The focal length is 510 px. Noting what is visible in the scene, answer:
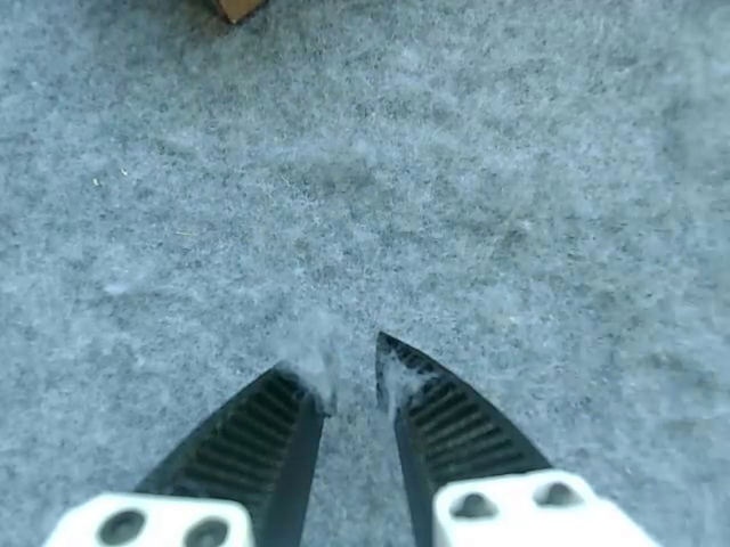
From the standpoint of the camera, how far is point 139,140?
0.146 m

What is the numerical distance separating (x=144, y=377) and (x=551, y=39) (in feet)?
0.464

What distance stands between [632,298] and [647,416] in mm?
29

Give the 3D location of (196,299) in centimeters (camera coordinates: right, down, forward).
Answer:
(-4.5, 0.7, 14.0)

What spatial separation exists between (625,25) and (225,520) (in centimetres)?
14.6

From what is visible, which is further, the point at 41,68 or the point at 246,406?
the point at 41,68

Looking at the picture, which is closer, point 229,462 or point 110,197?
point 229,462

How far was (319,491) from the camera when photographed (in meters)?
0.132

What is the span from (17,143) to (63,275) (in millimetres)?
42

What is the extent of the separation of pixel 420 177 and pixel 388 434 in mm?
68

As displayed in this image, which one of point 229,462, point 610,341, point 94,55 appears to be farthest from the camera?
point 94,55

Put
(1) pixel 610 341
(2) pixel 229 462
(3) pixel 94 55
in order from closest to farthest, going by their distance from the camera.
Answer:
(2) pixel 229 462
(1) pixel 610 341
(3) pixel 94 55

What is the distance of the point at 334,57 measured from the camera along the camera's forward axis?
0.142 m

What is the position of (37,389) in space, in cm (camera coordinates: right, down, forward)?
(-9.0, 3.2, 14.2)

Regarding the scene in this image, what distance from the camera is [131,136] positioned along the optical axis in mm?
146

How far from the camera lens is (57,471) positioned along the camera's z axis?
0.140 metres

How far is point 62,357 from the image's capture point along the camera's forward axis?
142 millimetres

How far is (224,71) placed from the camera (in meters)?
0.145

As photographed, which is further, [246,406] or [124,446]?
[124,446]

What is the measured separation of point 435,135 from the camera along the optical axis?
0.452 feet

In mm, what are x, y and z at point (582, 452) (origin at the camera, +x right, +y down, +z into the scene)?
(54, 44, 127)

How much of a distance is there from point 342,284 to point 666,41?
0.105 m

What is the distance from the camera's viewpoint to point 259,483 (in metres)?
0.083
